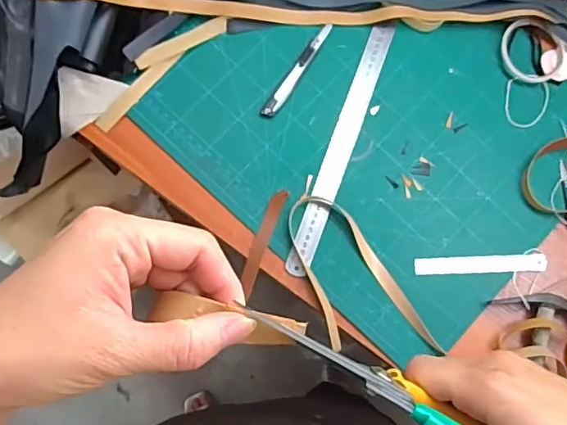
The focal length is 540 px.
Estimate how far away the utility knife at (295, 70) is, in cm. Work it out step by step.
Opposite edges: (331, 25), (264, 118)
Real span across the view: about 14.6 cm
Span in the image = sqrt((331 - 264)^2 + (118 - 25)^2) = 115 px
Depth = focal length * real span / span in the image = 540 * 14.6 / 115 = 68.6 cm
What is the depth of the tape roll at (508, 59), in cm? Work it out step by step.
Opposite edges: (530, 19), (530, 85)
Real span across the view: about 8.7 cm
Span in the image = 85 - 19 = 66 px
Depth = focal length * real span / span in the image = 540 * 8.7 / 66 = 71.2 cm
